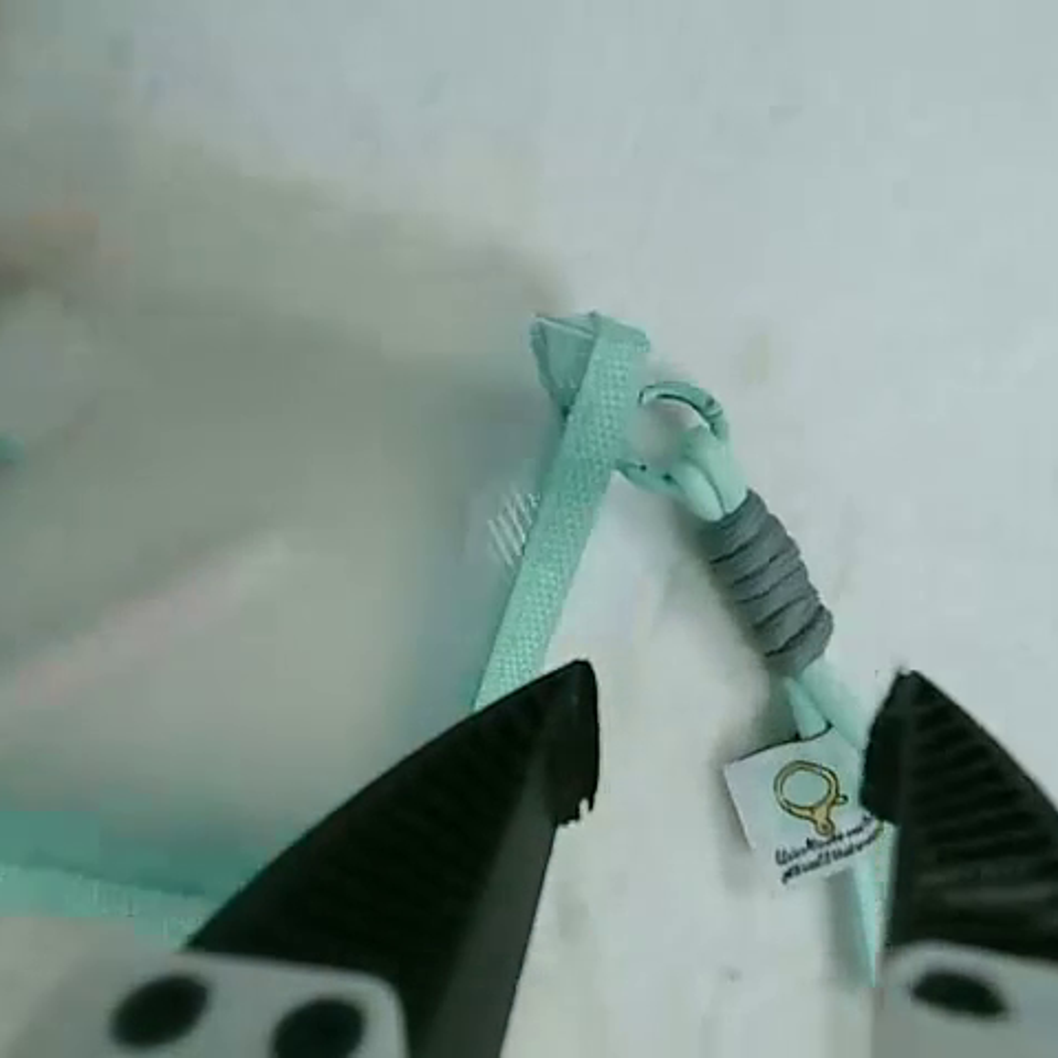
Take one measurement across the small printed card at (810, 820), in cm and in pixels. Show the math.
True size ~ 3.1 cm
Endpoints: (785, 744), (828, 873)
Size in pixels = sqrt((828 - 785)**2 + (873 - 744)**2) = 136 px
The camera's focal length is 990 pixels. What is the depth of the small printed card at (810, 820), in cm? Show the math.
Distance from the camera = focal length * true size / size in pixels = 990 * 3.1 / 136 = 22.6 cm
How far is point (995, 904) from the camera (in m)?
0.087
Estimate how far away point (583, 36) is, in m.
0.203
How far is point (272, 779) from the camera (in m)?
0.199
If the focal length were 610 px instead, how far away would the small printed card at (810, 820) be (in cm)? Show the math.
Distance from the camera = focal length * true size / size in pixels = 610 * 3.1 / 136 = 13.9 cm
